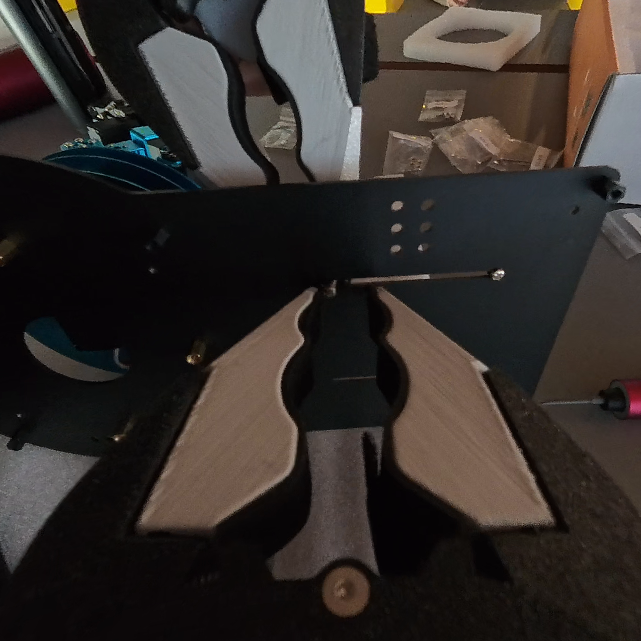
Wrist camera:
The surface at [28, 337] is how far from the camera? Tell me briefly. Looks like 221 mm.
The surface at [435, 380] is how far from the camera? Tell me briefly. Looks like 90 mm.
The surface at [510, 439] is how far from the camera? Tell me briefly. Looks like 74 mm.
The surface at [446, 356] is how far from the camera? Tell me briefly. Looks like 96 mm.
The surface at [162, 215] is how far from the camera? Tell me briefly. Looks like 137 mm.
